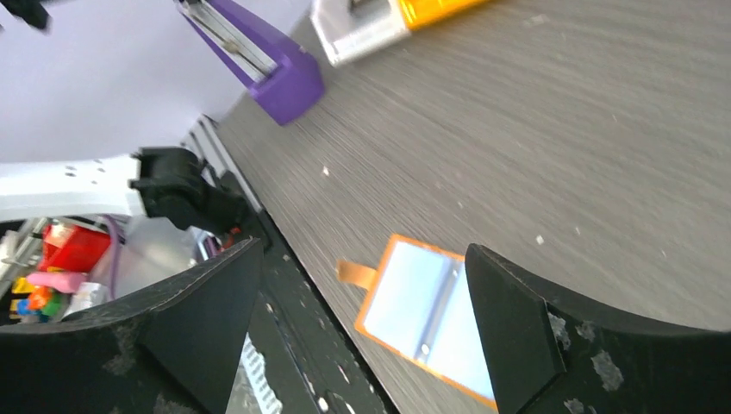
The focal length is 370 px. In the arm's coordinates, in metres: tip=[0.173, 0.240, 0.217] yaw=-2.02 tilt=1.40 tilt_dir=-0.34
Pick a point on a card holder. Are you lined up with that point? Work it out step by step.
Card holder: pixel (429, 311)
Where the gripper would land if lowered vertically: (503, 328)
Offset right in the image: about -0.060 m
Offset up in the image: about 0.020 m
Image right, in the arm's axes = (cos(yaw), sin(yaw)) = (cos(-2.02), sin(-2.02)) = (-0.434, -0.901)
Image up, in the arm's axes = (-sin(yaw), cos(yaw)) = (0.901, -0.434)
Move = offset right * image right + offset up * image up = -0.060 * (-0.434, -0.901) + 0.020 * (0.901, -0.434) = (0.044, 0.045) m
Target = tip + move = (0.173, 0.240) + (0.044, 0.045) = (0.217, 0.285) m
Distance to move = sqrt(0.044^2 + 0.045^2) = 0.063 m
Lined up (within 0.02 m)? 0.063 >= 0.02, so no
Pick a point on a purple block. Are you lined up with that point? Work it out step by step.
Purple block: pixel (280, 59)
Where the gripper would land if lowered vertically: (503, 328)
Offset right in the image: about -0.219 m
Offset up in the image: about 0.369 m
Image right, in the arm's axes = (cos(yaw), sin(yaw)) = (cos(-2.02), sin(-2.02)) = (-0.434, -0.901)
Image up, in the arm's axes = (-sin(yaw), cos(yaw)) = (0.901, -0.434)
Move = offset right * image right + offset up * image up = -0.219 * (-0.434, -0.901) + 0.369 * (0.901, -0.434) = (0.428, 0.037) m
Target = tip + move = (0.173, 0.240) + (0.428, 0.037) = (0.601, 0.277) m
Distance to move = sqrt(0.428^2 + 0.037^2) = 0.430 m
Lined up (within 0.02 m)? 0.430 >= 0.02, so no
